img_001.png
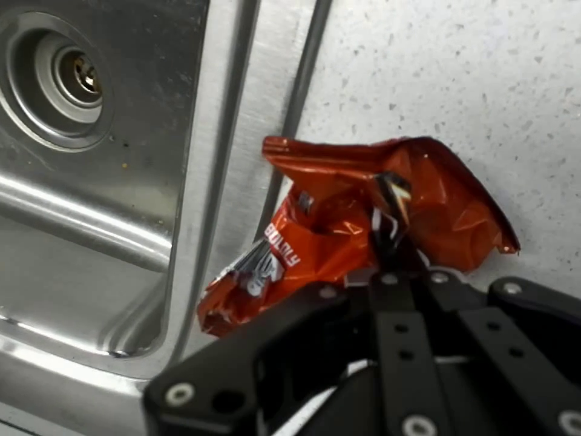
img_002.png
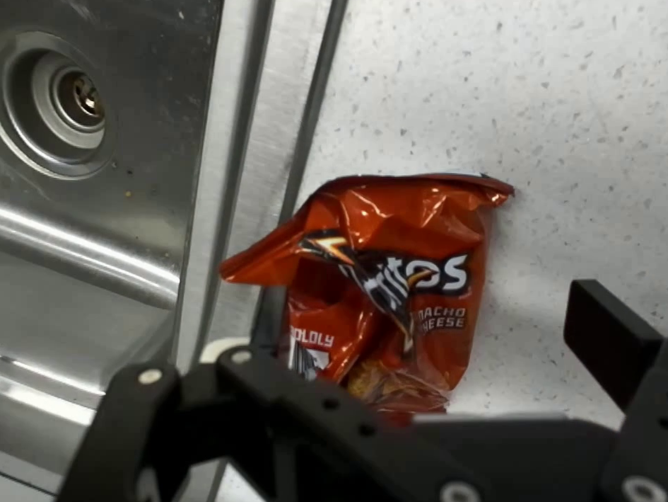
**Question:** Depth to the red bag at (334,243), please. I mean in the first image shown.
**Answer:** 15.9 centimetres

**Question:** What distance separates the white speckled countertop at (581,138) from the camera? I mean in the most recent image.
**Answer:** 20.8 centimetres

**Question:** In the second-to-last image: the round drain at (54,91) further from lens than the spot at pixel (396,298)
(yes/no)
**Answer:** yes

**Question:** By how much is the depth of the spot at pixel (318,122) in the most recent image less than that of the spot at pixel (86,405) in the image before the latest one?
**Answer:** 12.8 centimetres

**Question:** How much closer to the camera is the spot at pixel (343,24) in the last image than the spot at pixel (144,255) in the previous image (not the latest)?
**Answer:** 19.2 centimetres

